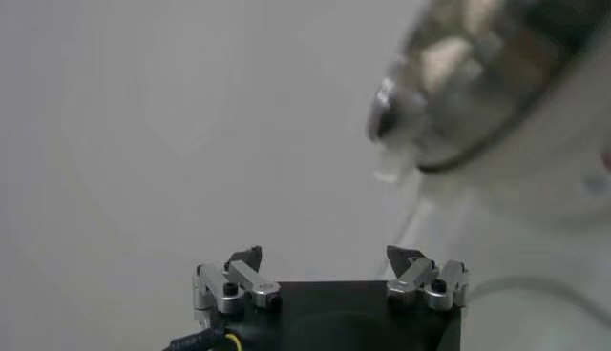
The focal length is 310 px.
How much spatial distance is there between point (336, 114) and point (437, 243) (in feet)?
1.054

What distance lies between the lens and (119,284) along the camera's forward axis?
65.5 cm

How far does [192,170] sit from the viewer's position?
648 mm

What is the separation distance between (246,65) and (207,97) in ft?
0.341

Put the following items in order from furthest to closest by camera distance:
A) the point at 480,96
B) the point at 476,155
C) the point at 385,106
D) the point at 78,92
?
the point at 78,92 > the point at 385,106 > the point at 476,155 > the point at 480,96

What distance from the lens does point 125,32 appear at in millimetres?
619

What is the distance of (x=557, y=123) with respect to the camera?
0.249 m

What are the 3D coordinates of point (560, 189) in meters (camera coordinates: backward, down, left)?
(-0.283, 0.010, -0.230)

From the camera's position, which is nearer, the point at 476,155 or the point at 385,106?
the point at 476,155

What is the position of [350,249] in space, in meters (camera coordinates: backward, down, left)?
(-0.687, 0.155, -0.093)

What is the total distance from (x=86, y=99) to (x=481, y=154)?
70.2cm

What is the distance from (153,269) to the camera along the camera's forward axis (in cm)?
65.8

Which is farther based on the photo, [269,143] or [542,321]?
[269,143]

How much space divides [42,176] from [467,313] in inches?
31.29

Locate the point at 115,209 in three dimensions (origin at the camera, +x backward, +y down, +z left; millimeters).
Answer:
(-642, 64, 399)

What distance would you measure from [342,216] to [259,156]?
0.218 m

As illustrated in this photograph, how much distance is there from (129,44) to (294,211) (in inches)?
18.66

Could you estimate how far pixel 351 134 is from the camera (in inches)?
26.36

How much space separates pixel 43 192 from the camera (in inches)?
24.68

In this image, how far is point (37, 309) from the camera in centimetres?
64.6

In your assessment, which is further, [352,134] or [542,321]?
[352,134]

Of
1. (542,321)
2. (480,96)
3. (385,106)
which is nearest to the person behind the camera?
(480,96)

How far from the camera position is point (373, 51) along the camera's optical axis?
0.660 meters
